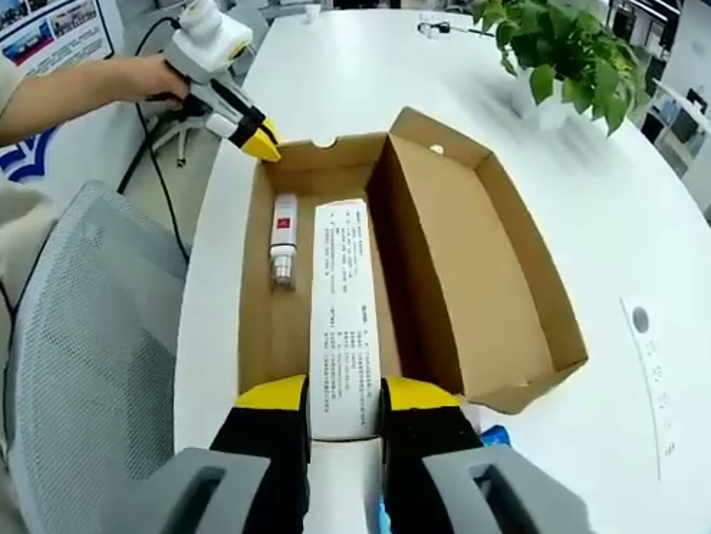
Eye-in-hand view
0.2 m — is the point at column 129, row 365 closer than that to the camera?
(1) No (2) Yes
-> 1
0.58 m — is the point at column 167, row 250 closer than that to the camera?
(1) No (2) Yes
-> 2
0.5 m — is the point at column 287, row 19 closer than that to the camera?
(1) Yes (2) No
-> 2
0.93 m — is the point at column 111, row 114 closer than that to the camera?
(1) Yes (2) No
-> 2
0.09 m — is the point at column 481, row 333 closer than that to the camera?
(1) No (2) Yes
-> 1
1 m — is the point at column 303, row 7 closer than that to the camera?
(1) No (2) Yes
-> 1
